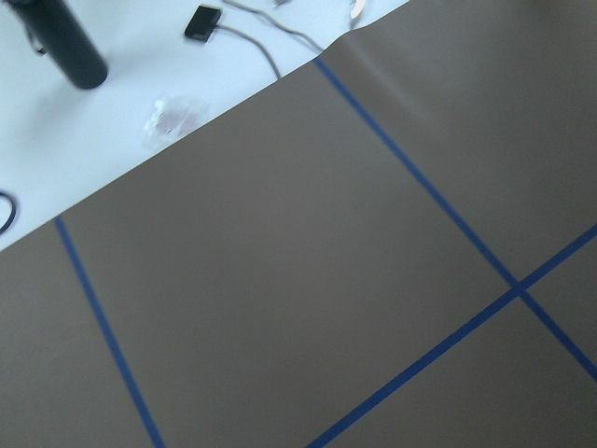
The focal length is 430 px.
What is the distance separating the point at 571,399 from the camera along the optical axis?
41.4 centimetres

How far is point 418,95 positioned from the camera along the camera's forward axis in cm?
55.8

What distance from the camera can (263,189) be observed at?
0.531 m

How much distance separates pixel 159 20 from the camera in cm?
75.1

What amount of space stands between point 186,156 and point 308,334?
0.901 feet

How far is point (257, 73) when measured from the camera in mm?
698

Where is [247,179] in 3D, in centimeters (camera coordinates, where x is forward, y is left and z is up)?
(53.8, 6.3, 5.8)

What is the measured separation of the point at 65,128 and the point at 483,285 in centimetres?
65.4

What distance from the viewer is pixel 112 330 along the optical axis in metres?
0.484

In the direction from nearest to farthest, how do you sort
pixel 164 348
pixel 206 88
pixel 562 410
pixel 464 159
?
pixel 562 410 → pixel 164 348 → pixel 464 159 → pixel 206 88

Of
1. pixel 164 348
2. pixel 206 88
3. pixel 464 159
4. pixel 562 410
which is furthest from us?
pixel 206 88

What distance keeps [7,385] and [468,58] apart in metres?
0.683

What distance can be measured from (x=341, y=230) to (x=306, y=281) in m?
0.073

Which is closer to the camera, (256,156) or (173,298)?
(173,298)

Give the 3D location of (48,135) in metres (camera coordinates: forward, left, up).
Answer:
(0.690, 0.400, 0.144)

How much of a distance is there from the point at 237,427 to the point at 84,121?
51.8 cm

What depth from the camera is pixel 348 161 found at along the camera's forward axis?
0.534 metres

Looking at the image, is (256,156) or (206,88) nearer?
(256,156)

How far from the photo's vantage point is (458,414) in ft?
1.395

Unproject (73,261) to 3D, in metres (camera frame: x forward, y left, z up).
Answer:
(0.516, 0.269, -0.043)

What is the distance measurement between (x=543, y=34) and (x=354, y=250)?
1.302ft

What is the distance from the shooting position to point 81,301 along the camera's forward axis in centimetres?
49.9

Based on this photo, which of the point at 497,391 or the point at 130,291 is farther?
the point at 130,291
